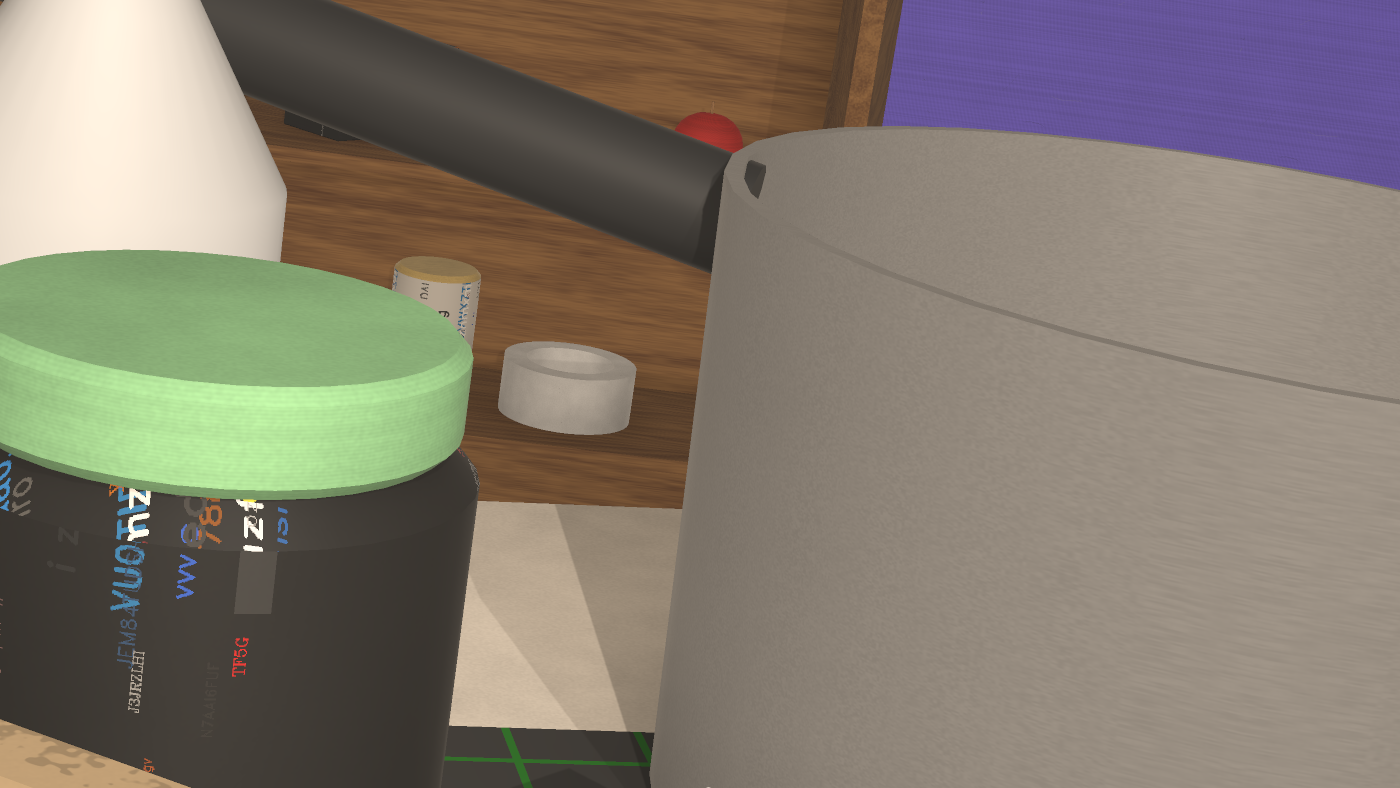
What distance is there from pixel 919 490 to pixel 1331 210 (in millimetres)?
193

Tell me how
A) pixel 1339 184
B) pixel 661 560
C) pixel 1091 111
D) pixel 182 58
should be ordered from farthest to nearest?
pixel 1091 111, pixel 661 560, pixel 1339 184, pixel 182 58

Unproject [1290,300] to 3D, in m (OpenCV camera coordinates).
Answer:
(0.126, -0.020, 0.534)

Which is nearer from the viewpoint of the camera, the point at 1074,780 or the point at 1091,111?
the point at 1074,780

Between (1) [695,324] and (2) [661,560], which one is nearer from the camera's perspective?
(2) [661,560]

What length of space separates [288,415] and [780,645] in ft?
0.38

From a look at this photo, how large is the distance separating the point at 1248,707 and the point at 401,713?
0.12m

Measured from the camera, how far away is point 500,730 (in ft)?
1.56

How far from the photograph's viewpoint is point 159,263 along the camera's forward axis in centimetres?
36.0

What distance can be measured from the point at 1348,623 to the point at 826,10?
1.87 meters

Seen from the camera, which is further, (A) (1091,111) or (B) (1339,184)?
(A) (1091,111)

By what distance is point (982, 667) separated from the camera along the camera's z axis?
37.1 cm

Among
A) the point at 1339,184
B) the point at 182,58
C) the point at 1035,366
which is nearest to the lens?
the point at 1035,366

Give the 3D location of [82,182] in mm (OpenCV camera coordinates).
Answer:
(-92, -31, 371)

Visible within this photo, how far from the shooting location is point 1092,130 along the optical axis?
108.29 inches

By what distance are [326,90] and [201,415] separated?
15.5 centimetres

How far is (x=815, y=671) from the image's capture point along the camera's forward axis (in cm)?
39.3

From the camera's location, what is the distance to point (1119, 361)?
0.35m

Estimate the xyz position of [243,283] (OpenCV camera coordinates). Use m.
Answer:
(-0.065, -0.016, 0.356)

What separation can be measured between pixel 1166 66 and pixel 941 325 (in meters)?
2.44

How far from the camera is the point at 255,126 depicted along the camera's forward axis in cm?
39.8

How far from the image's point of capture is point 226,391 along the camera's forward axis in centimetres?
30.8

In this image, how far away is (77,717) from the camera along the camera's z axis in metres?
0.32
